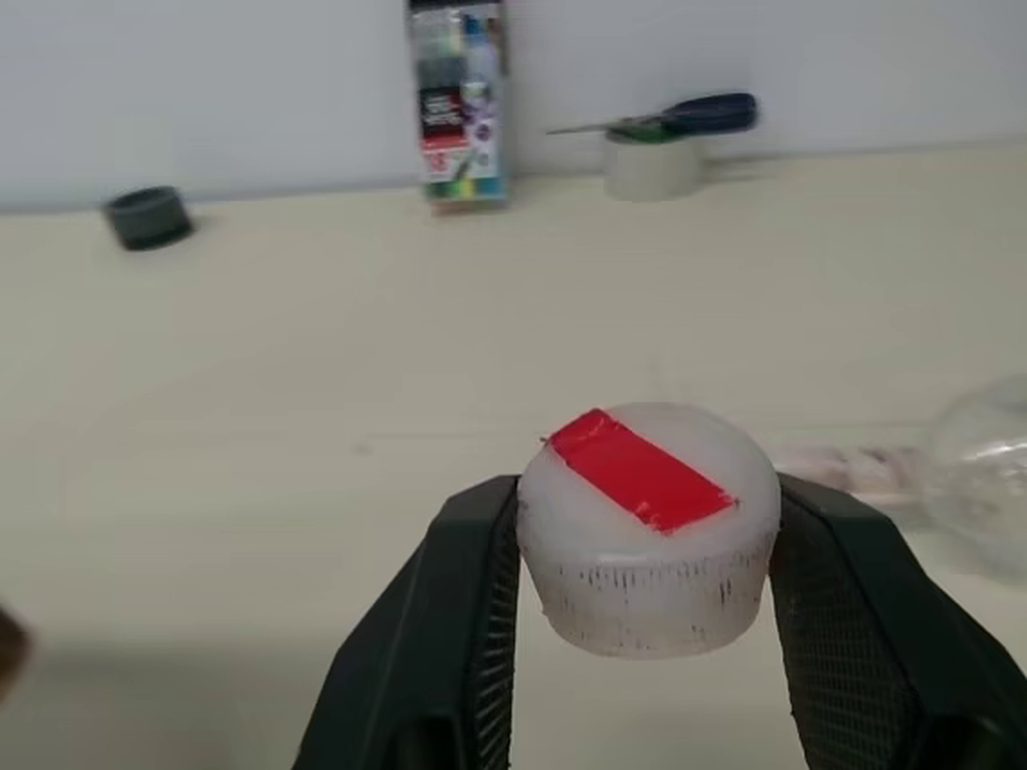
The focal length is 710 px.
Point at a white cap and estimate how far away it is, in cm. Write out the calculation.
Location: (620, 582)
Edges: (517, 531), (778, 531)
Size in pixels = 778 - 517 = 261 px
Physical size ≈ 3.2 cm
Depth = focal length * physical size / size in pixels = 710 * 3.2 / 261 = 8.7 cm
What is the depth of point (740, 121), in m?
0.545
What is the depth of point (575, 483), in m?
0.091
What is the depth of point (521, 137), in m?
0.619
